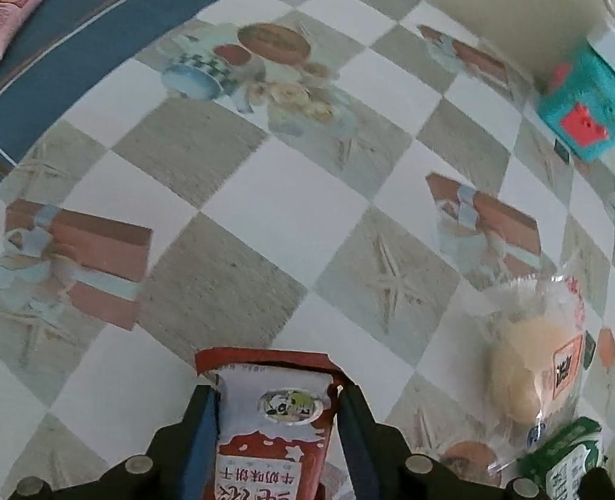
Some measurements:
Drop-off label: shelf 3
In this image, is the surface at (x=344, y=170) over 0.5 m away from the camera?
no
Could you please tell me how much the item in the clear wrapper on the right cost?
I'm sorry, but I can't tell its price from the photo.
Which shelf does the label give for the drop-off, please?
Shelf 3
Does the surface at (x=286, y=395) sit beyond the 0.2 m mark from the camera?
no
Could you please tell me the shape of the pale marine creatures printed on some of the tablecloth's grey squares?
Star-shaped, with five arms
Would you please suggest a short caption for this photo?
Snack packets on a checkered tablecloth
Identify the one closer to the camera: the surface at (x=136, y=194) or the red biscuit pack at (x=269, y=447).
the red biscuit pack at (x=269, y=447)
